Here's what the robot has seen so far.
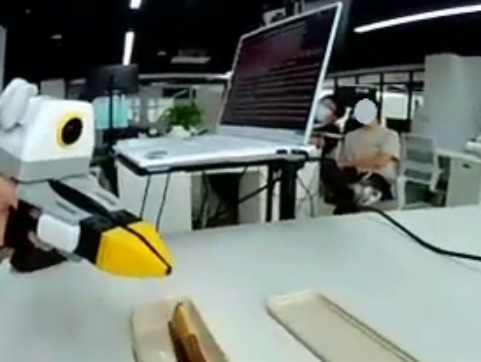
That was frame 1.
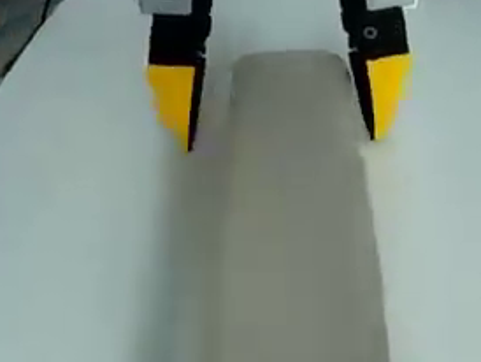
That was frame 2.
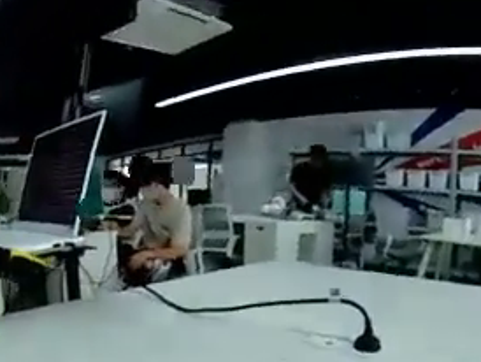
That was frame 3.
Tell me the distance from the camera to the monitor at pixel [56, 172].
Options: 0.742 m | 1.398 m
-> 0.742 m
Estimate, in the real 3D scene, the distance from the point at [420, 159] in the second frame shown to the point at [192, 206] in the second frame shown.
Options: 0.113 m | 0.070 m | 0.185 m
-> 0.113 m
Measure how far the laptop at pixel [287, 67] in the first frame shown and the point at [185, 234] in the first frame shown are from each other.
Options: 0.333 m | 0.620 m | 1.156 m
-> 0.333 m
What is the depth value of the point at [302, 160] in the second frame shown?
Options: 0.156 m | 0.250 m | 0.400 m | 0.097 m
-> 0.156 m
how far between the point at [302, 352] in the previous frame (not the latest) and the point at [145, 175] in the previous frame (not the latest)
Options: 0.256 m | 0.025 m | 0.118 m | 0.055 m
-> 0.118 m
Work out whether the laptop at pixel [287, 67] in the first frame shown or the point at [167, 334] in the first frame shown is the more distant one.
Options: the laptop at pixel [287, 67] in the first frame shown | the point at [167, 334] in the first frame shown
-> the laptop at pixel [287, 67] in the first frame shown
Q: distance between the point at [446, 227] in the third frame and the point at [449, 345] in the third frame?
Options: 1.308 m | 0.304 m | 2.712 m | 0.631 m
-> 2.712 m
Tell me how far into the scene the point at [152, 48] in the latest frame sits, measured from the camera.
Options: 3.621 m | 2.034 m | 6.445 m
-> 3.621 m
